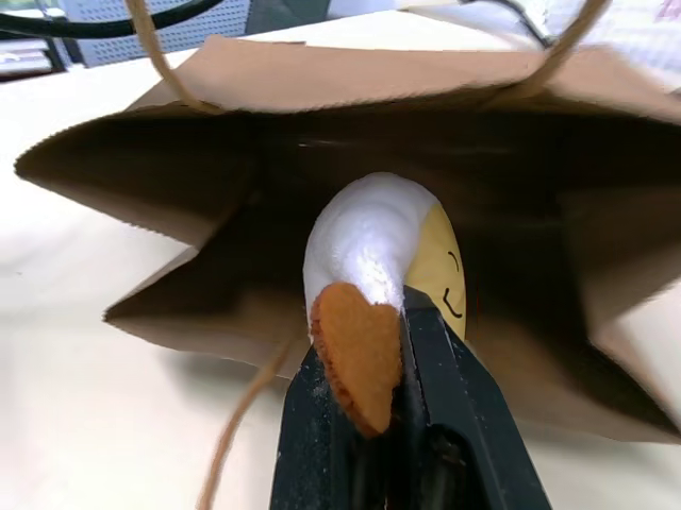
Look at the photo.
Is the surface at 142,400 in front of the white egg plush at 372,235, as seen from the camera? Nope.
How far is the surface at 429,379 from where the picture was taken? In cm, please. Approximately 6.1 centimetres.
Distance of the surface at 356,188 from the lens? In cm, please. Approximately 11.2 centimetres.
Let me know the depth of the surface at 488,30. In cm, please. Approximately 57.7 centimetres.
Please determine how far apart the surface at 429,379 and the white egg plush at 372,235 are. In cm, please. Approximately 3.7 centimetres.
